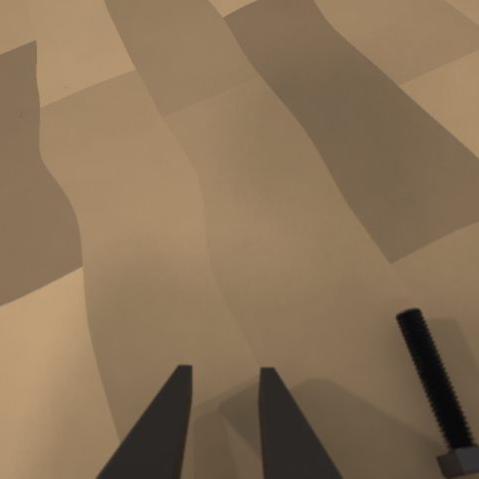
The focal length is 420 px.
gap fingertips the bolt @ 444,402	0.045 m
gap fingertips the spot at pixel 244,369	0.008 m
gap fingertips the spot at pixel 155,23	0.161 m
